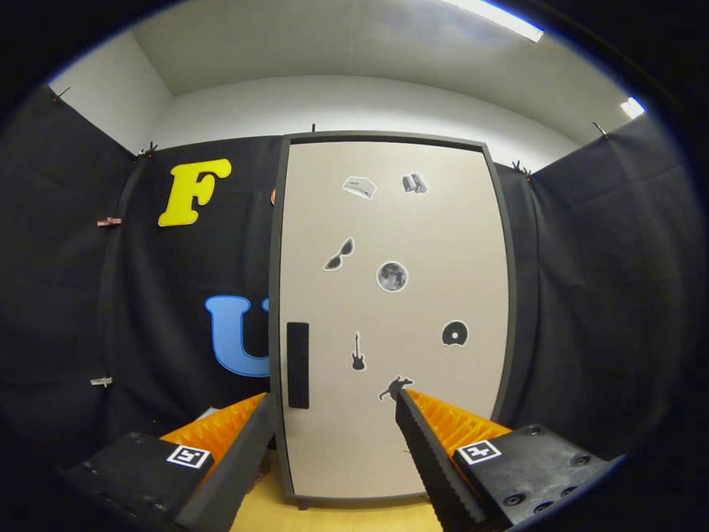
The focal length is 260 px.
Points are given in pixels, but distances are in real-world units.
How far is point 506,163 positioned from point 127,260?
1.971 metres

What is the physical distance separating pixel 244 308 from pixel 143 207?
0.685 m

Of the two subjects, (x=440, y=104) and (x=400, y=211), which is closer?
(x=400, y=211)

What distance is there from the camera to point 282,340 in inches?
13.78

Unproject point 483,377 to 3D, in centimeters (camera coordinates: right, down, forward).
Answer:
(21.7, 20.4, 34.9)

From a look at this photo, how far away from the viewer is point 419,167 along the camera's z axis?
0.410 meters

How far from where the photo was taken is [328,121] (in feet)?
3.495

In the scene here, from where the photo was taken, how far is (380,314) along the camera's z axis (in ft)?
1.197

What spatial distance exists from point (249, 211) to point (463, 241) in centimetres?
77.0

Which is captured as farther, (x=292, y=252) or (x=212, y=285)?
(x=212, y=285)

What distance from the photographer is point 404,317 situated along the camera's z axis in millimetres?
365

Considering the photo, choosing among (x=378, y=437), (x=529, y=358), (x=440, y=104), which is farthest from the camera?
(x=440, y=104)

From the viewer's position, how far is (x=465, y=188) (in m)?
0.406

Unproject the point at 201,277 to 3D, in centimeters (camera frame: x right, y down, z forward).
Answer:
(-53.6, 3.8, 79.7)

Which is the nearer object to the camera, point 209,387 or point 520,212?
point 209,387

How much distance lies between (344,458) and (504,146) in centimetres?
184.4

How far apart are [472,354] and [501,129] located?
5.808ft

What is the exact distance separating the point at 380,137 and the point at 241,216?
64.9 cm

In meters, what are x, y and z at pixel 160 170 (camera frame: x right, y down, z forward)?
(-0.849, -0.518, 0.839)

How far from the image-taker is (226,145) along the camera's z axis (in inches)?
35.86

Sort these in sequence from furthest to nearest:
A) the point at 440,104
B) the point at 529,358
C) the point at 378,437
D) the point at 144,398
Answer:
the point at 440,104, the point at 529,358, the point at 144,398, the point at 378,437

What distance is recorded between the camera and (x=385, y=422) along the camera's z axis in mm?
335

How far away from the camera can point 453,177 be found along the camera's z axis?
409 millimetres
